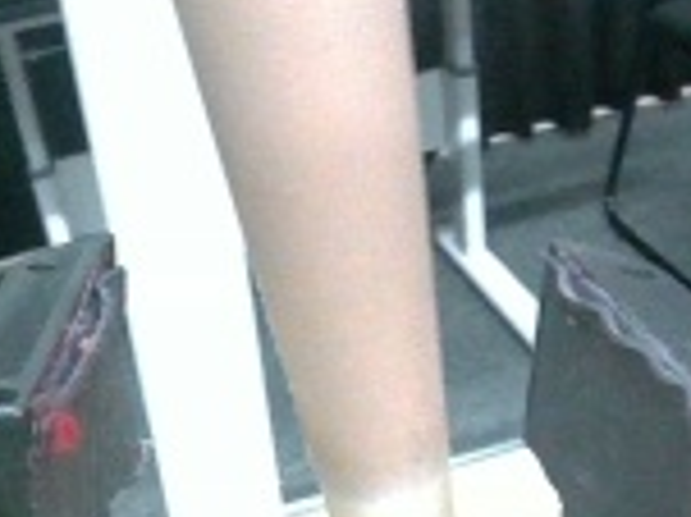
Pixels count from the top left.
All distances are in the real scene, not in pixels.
distance point (661, 487) to point (487, 285):
6 ft
point (487, 285) minus point (674, 368) depth:
6 ft
point (469, 235) range from camera:
6 ft
point (446, 93) camera distance:
6 ft
distance camera to point (52, 70):
5 ft
